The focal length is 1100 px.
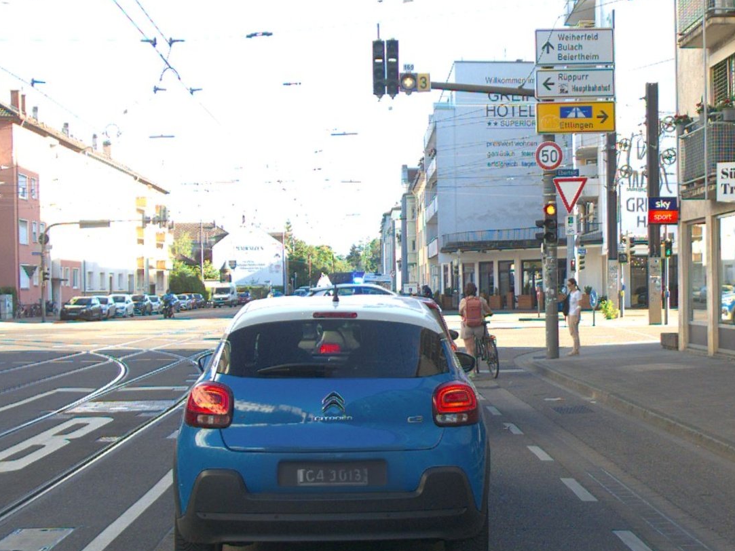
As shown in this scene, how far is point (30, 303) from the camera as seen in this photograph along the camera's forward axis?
2875 inches

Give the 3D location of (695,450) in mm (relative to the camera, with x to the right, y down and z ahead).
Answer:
(3155, 1607, 10345)

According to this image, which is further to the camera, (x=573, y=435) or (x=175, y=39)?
(x=175, y=39)

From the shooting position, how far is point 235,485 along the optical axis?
5505 mm

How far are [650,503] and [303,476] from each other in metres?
3.63

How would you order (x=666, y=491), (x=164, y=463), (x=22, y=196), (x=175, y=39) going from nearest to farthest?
(x=666, y=491) → (x=164, y=463) → (x=175, y=39) → (x=22, y=196)

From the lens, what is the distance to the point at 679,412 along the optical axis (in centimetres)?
1220

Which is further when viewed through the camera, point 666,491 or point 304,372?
point 666,491

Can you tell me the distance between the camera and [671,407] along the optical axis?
12735 millimetres

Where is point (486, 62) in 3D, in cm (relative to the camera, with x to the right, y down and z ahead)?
(812, -1378, 7396)

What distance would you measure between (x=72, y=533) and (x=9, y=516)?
80 cm

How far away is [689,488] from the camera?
833 centimetres

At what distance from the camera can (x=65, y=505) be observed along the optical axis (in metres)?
8.16

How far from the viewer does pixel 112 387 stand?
706 inches

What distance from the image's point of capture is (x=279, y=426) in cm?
557

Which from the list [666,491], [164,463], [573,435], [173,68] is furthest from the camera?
[173,68]

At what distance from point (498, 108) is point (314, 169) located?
36.8 meters

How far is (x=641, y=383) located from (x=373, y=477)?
36.7 feet

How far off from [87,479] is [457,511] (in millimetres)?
4523

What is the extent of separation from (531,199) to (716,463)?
6524cm

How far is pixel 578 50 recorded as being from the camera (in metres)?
23.0

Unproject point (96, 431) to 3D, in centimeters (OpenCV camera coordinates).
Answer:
(-294, 163, 1219)

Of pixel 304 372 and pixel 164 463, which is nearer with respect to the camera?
pixel 304 372
